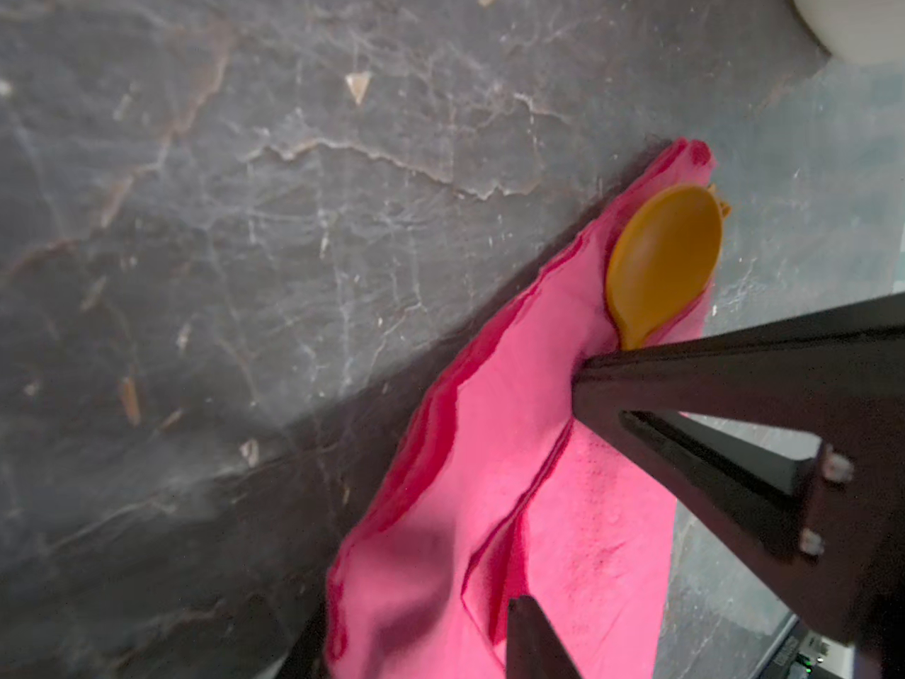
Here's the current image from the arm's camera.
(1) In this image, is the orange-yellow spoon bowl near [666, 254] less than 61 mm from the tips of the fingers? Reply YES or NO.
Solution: NO
